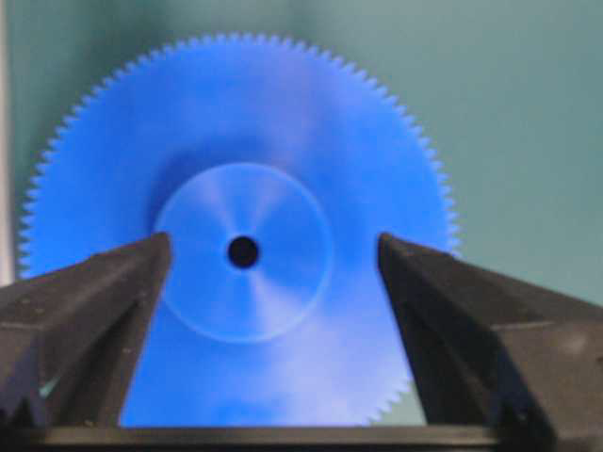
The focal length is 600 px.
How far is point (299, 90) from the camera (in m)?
0.210
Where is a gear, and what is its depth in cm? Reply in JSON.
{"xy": [254, 148], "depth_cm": 20.9}
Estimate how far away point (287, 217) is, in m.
0.205
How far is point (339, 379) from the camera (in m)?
0.209
